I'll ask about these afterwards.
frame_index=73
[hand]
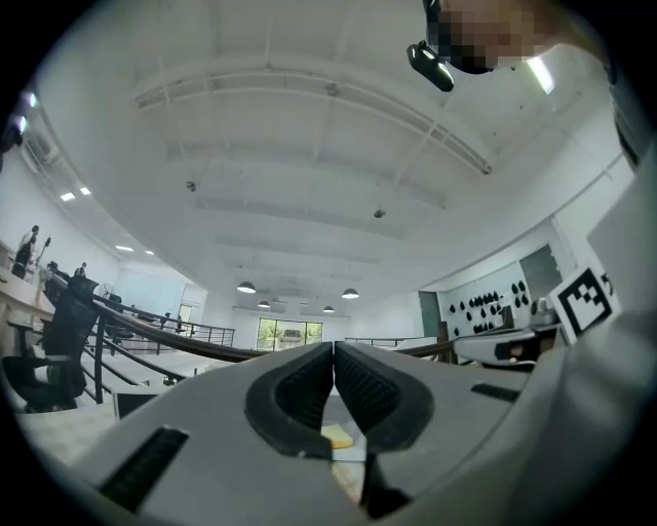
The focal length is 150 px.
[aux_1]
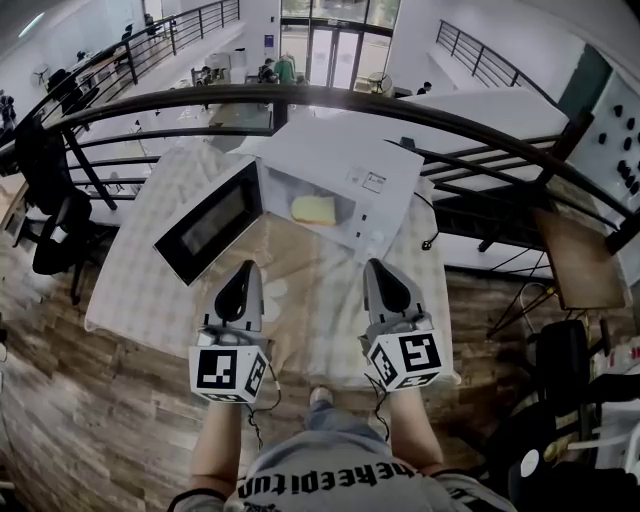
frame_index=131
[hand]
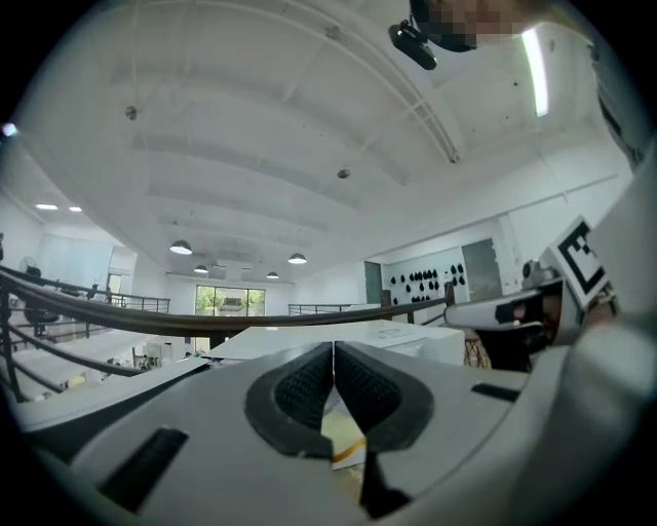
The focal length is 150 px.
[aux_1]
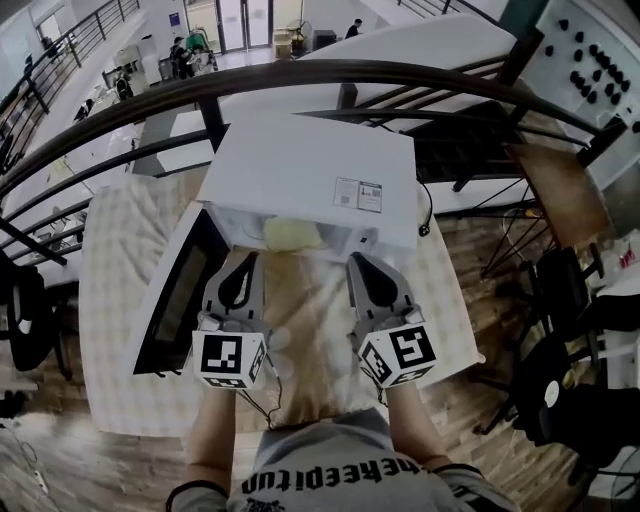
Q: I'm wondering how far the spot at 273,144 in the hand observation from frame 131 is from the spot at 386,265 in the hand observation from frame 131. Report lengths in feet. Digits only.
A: 16.0
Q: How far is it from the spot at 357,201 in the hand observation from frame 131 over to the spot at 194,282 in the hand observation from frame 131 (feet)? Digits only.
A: 21.7
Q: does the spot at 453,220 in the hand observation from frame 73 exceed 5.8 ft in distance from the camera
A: Yes.
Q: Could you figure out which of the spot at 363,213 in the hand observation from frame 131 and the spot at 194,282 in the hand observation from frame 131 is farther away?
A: spot at 194,282 in the hand observation from frame 131
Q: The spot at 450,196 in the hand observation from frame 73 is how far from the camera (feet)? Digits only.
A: 8.9
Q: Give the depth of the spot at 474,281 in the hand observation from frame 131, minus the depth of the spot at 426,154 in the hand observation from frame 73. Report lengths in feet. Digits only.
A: 3.3
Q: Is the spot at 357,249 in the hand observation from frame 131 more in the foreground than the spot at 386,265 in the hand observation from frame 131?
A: Yes.
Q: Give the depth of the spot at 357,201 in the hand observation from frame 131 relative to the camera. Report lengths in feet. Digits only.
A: 13.1
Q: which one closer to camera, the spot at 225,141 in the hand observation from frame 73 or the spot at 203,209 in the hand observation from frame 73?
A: spot at 225,141 in the hand observation from frame 73
